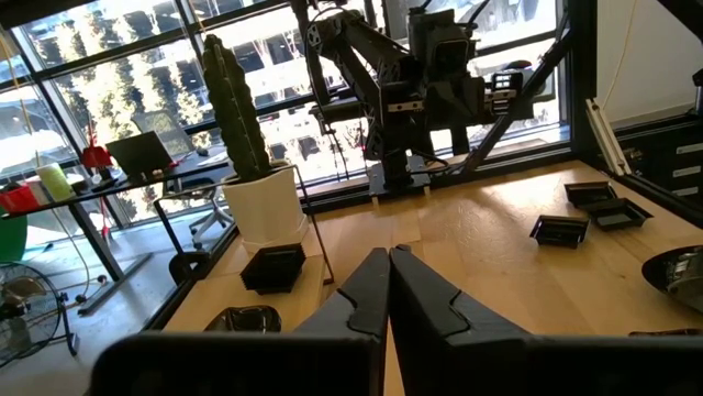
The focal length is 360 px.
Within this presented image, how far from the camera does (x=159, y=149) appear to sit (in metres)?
2.039

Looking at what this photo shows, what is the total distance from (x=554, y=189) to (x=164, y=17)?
11.319 ft

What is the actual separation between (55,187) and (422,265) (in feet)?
8.516

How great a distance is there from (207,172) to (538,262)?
1842 millimetres

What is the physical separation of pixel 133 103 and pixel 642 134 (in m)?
3.716

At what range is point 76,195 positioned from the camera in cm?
208.3

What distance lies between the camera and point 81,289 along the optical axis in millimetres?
2599

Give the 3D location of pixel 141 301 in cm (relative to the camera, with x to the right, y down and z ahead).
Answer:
(-136.3, 64.0, 225.0)

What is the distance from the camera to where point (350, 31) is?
667 millimetres

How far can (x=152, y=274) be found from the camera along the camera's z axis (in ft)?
8.497

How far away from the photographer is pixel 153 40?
3.047 meters

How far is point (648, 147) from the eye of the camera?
661 millimetres

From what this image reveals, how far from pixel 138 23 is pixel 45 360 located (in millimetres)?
2624

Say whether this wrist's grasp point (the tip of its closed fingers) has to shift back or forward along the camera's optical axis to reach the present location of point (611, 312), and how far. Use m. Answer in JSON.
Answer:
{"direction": "forward", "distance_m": 0.235}

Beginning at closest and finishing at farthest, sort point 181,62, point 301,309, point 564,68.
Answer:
point 301,309 < point 564,68 < point 181,62

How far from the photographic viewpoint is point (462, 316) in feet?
0.207

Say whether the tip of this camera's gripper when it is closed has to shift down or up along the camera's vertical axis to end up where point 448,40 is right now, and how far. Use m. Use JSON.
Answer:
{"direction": "up", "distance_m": 0.230}

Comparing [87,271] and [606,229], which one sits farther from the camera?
[87,271]

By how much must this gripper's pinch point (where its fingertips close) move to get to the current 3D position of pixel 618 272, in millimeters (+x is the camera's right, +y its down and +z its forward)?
(284, 59, 282)

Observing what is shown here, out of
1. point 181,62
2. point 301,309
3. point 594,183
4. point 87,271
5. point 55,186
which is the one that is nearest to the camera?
point 301,309

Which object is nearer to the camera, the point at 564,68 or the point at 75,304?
the point at 564,68

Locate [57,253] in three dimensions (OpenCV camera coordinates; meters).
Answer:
(-2.613, 0.456, 3.092)

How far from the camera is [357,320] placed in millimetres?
62

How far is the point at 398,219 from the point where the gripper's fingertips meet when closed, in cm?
54.4

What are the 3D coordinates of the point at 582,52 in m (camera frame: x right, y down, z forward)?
(0.391, -0.256, 0.604)

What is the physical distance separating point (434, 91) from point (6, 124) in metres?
4.347

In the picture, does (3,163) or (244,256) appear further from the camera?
(3,163)
